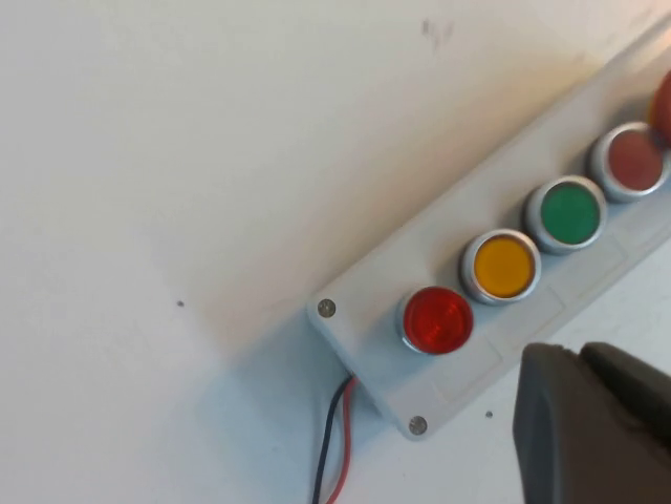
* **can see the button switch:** True.
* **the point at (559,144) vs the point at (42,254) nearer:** point at (559,144)
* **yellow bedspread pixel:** Yellow bedspread not visible.
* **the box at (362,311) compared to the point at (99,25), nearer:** box at (362,311)
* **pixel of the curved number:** Not found.
